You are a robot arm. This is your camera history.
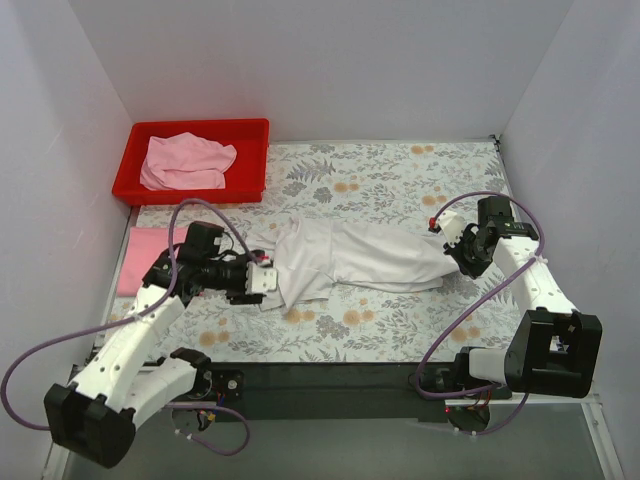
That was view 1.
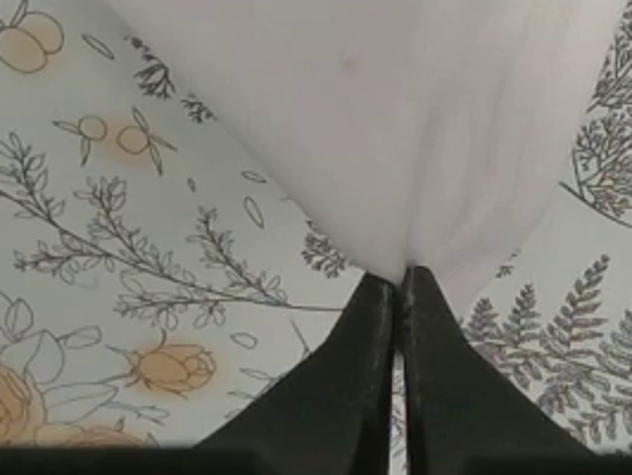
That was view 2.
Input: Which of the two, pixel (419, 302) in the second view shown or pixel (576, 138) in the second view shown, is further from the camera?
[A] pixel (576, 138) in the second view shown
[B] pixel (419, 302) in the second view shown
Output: [A]
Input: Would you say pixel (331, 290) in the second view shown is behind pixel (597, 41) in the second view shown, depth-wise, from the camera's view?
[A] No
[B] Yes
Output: [B]
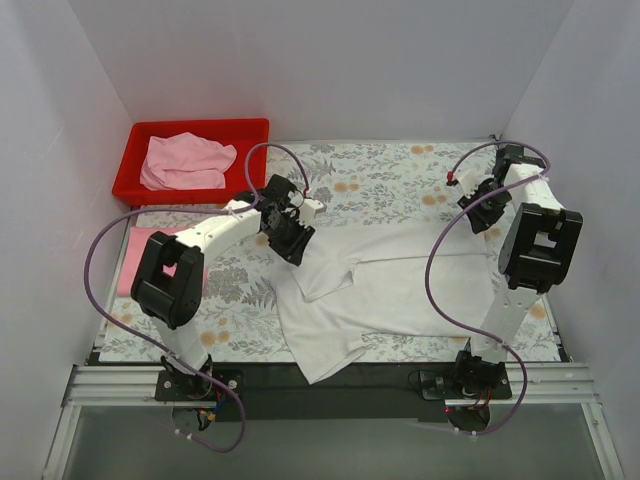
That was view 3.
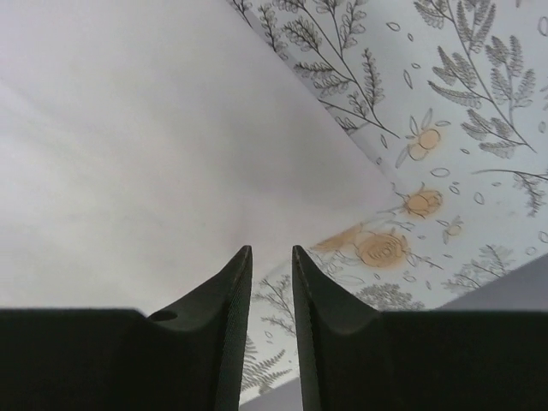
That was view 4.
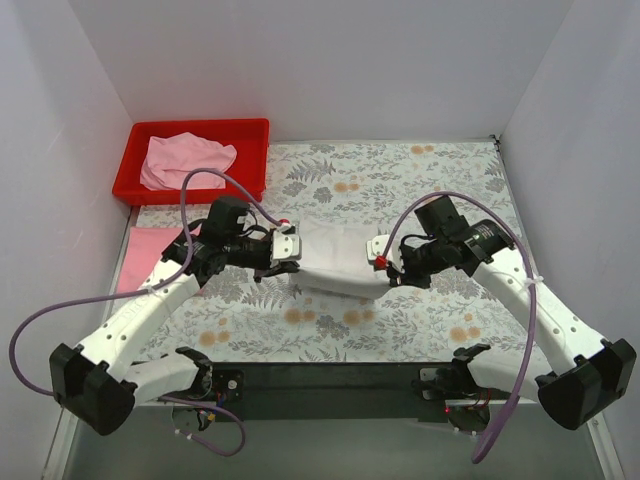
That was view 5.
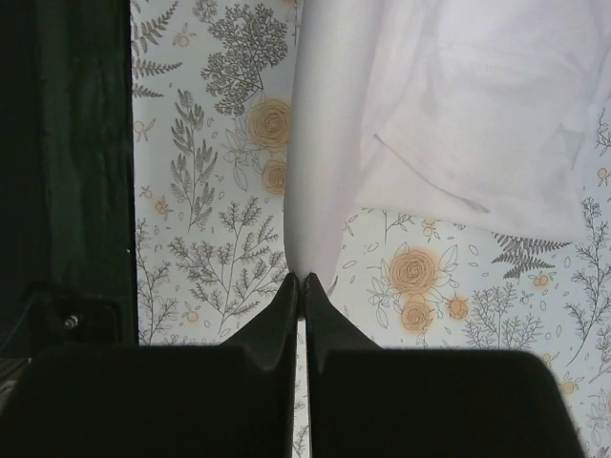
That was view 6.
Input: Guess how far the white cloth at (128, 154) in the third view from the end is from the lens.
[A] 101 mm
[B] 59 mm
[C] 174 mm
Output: [C]
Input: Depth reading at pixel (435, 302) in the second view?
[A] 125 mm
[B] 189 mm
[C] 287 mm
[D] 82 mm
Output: [A]
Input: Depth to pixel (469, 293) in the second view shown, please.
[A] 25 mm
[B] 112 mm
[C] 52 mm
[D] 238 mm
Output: [D]
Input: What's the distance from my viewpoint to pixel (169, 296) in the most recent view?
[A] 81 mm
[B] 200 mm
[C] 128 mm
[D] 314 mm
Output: [D]
